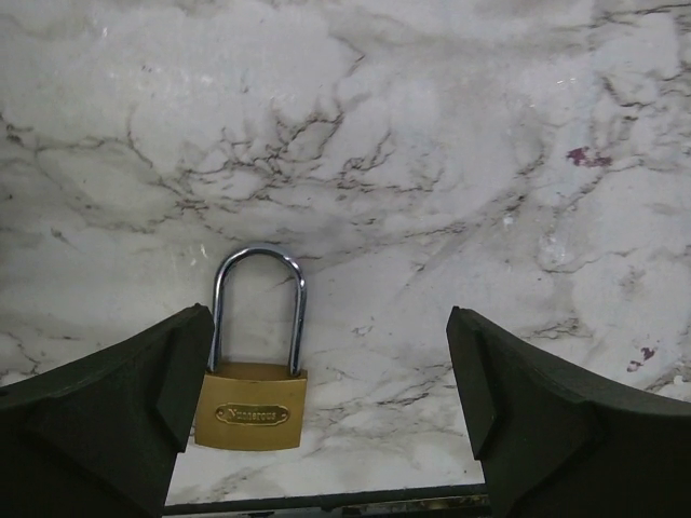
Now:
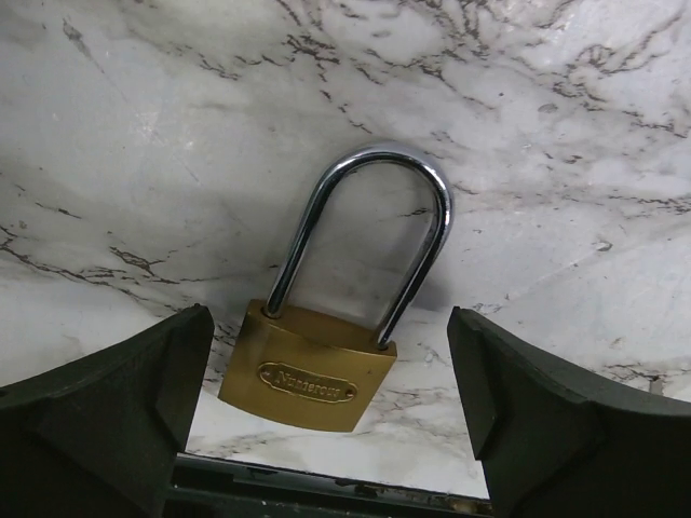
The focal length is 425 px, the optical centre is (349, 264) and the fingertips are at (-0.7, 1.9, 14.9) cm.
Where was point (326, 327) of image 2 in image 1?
[254, 370]
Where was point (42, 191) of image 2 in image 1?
[52, 328]
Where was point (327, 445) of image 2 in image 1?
[293, 468]
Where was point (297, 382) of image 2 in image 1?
[243, 414]
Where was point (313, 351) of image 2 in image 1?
[247, 388]
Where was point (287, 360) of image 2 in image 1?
[232, 400]
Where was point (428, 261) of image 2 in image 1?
[301, 309]
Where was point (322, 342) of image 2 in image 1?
[251, 380]
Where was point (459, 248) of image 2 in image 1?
[325, 294]
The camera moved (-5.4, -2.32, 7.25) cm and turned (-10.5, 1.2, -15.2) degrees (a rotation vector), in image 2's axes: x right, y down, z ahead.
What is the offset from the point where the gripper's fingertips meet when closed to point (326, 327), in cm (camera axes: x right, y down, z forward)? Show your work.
Same point in image 1: (254, 370)
Lens distortion: small
With the camera's turn undone = (254, 370) rotated by (10.5, -1.2, 15.2) degrees = (233, 262)
Shift in x = 233 - 326 = -93 px
Pixels from centre = 233 - 349 = -116 px
Depth = (focal length · move right - pixels from centre · move ahead) / shift = (425 · (-5.4) - (-116) · 7.25) / (-93) = (-2295 - (-841)) / (-93) = -1454 / (-93) = 15.6 cm
Right of the camera = (x - centre x) · depth / focal length = (326 - 349) · 15.6 / 425 = -0.8 cm
Down from the camera = (y - centre y) · depth / focal length = (327 - 264) · 15.6 / 425 = 2.3 cm
From the fingertips = (right, down, depth) - fingertips = (-0.8, 2.3, 15.6) - (-0.7, 1.9, 14.9) = (-0.1, 0.4, 0.7) cm
Would closing now pinch that exact spot? yes
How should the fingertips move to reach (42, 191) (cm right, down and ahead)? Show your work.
Same point in image 1: (52, 328)
Lens distortion: small
With the camera's turn undone = (52, 328) rotated by (10.5, -1.2, 15.2) degrees = (41, 168)
Shift in y = 168 - 191 = -23 px
Pixels from centre = 168 - 264 = -96 px
Depth = (focal length · move down - pixels from centre · move ahead) / shift = (425 · (-2.32) - (-96) · 7.25) / (-23) = (-986 - (-696)) / (-23) = -290 / (-23) = 12.6 cm
Right of the camera = (x - centre x) · depth / focal length = (42 - 349) · 12.6 / 425 = -9.1 cm
Down from the camera = (y - centre y) · depth / focal length = (191 - 264) · 12.6 / 425 = -2.2 cm
From the fingertips = (right, down, depth) - fingertips = (-9.1, -2.2, 12.6) - (-0.7, 1.9, 14.9) = (-8.4, -4.1, -2.3) cm
Would closing now pinch that exact spot? no
